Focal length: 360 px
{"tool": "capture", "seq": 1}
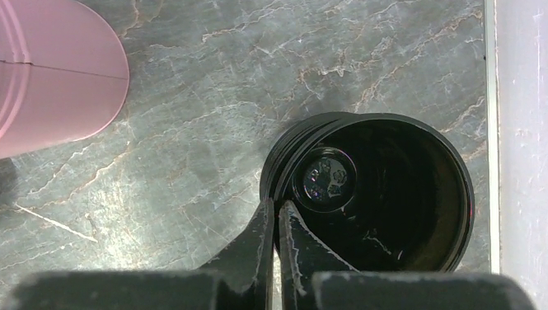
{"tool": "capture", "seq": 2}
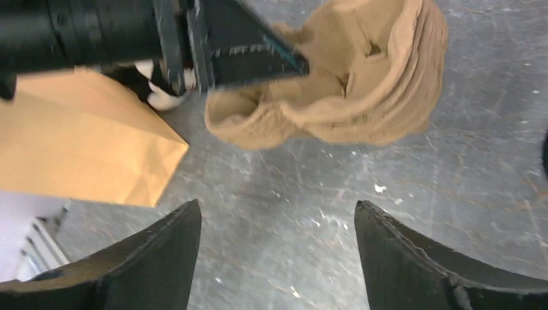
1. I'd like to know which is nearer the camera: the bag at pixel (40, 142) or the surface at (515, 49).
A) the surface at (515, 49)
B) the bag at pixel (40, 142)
A
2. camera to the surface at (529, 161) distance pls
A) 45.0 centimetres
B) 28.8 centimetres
B
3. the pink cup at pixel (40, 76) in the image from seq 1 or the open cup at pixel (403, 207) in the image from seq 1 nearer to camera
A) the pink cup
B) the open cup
A
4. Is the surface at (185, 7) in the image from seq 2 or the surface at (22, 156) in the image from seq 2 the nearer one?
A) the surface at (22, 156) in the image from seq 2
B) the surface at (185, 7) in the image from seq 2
B
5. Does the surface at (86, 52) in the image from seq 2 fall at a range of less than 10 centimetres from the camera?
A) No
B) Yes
A
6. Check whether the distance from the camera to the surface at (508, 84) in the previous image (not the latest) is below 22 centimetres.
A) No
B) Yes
A
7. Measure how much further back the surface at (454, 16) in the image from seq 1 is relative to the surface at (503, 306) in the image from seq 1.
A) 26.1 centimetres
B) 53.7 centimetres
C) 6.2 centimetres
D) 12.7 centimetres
A
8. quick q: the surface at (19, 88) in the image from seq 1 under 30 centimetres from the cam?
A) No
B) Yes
B
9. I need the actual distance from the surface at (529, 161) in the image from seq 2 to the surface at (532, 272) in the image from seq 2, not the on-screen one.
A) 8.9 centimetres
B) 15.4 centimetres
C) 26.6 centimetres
A
